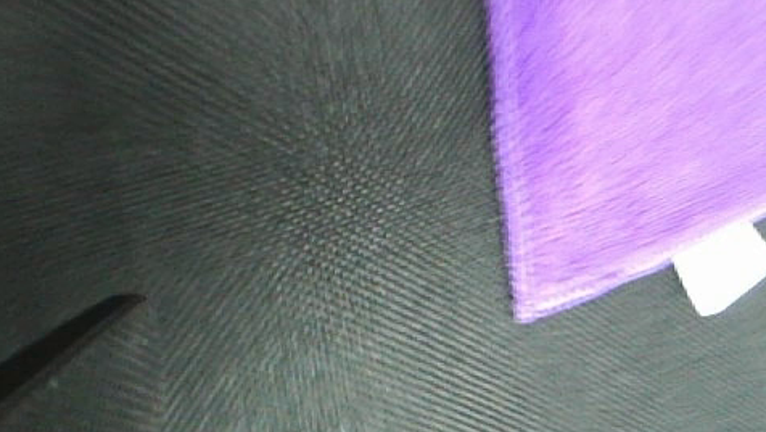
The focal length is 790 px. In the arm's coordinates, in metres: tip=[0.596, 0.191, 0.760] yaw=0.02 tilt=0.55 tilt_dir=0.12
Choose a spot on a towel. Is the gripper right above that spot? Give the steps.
Towel: pixel (724, 0)
Spot straight below the gripper: (390, 269)
Offset right in the picture: about 0.084 m
Offset up in the picture: about 0.043 m
Picture right, in the arm's axes = (cos(yaw), sin(yaw)) = (cos(0.02), sin(0.02)) = (1.000, 0.020)
Picture up, in the arm's axes = (-sin(yaw), cos(yaw)) = (-0.020, 1.000)
Move = offset right * picture right + offset up * picture up = 0.084 * (1.000, 0.020) + 0.043 * (-0.020, 1.000) = (0.083, 0.045) m
Target = tip + move = (0.596, 0.191) + (0.083, 0.045) = (0.679, 0.236) m
Distance to move = sqrt(0.083^2 + 0.045^2) = 0.094 m
Lined up (within 0.02 m)? 0.094 >= 0.02, so no
